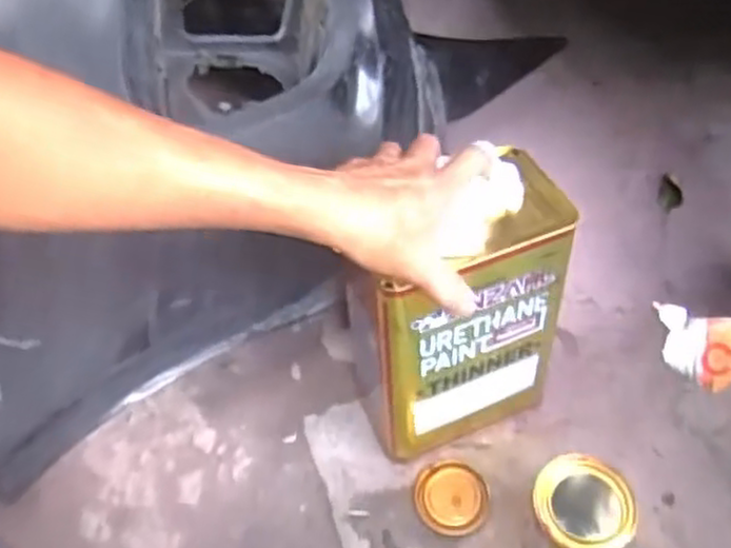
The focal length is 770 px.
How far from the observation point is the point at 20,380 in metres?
0.686

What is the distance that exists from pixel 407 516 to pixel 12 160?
1.531 feet

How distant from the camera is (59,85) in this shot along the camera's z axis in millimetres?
382

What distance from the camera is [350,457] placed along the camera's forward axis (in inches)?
28.79

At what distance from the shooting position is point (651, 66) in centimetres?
102.8

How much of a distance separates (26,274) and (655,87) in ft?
2.582

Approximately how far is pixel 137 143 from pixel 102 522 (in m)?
0.471

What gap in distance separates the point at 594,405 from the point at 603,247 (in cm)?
19.6

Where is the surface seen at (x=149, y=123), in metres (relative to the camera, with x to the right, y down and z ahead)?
(-0.115, -0.080, 0.412)

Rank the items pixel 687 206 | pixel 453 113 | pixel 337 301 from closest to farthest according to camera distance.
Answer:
pixel 337 301 → pixel 687 206 → pixel 453 113

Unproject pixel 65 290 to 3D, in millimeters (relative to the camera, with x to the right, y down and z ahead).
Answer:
(-251, 13, 658)

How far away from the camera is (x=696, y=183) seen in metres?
0.890

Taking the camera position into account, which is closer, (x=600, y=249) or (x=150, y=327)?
(x=150, y=327)

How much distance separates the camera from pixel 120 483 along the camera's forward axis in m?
0.762

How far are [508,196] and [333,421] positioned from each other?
0.295 metres

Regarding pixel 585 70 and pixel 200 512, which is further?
pixel 585 70

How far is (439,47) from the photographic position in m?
0.927

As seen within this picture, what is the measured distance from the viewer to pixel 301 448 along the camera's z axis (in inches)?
29.43

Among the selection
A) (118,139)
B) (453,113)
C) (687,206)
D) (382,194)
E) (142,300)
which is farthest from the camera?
(453,113)

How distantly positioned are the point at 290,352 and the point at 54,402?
0.762ft

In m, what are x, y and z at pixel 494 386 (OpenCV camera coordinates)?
(0.114, 0.099, 0.688)

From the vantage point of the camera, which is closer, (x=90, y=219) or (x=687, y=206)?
(x=90, y=219)

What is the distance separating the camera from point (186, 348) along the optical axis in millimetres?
712
